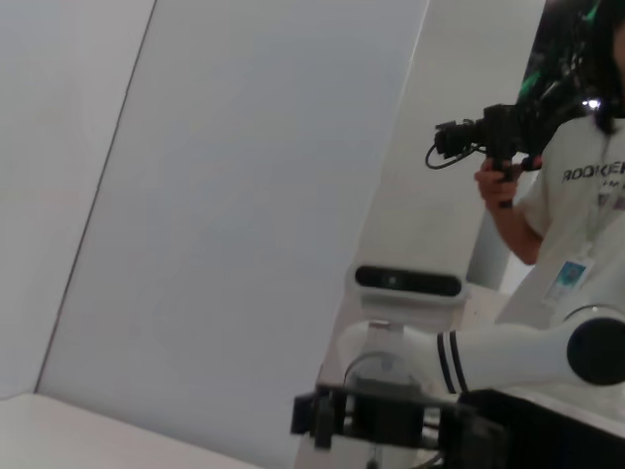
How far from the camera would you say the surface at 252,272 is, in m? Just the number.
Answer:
0.880
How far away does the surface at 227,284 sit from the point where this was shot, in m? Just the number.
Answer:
0.880
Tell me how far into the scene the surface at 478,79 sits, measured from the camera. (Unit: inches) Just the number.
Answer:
80.6
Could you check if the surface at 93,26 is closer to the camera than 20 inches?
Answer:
no
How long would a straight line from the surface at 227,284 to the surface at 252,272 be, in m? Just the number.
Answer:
0.040
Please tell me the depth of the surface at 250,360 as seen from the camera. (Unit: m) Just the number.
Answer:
0.861
